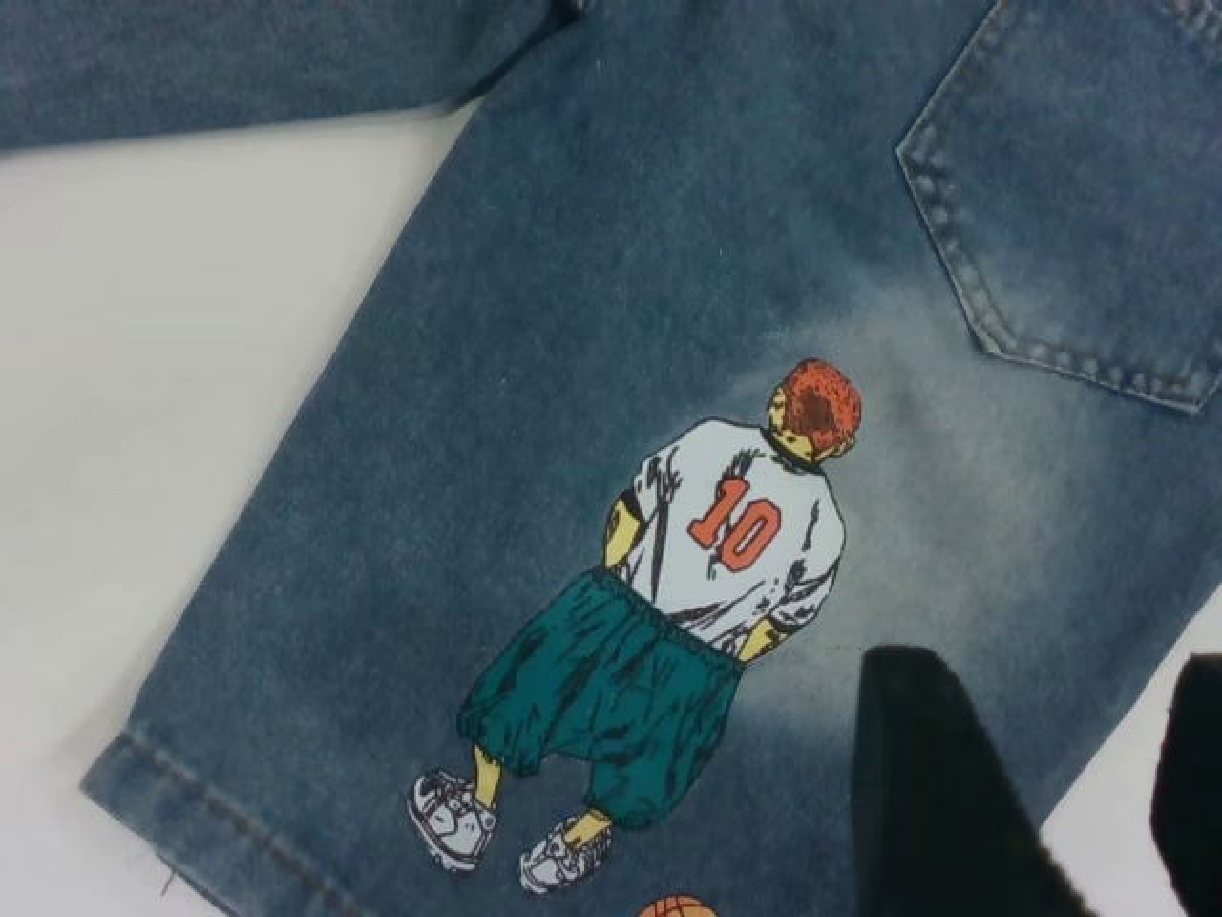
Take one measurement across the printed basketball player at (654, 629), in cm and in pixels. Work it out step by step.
Physical size ≈ 5.1 cm
Edge pixels: (584, 575), (734, 690)
Size in the image = √((734 − 584)² + (690 − 575)²) = 189 px
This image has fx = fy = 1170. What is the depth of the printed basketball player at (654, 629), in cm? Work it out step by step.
Depth = focal length × physical size / size in the image = 1170 × 5.1 / 189 = 31.6 cm
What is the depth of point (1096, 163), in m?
0.349
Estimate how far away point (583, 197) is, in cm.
32.7
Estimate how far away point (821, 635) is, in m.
0.320
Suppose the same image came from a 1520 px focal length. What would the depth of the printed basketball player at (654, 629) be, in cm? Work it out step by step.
Depth = focal length × physical size / size in the image = 1520 × 5.1 / 189 = 41.0 cm
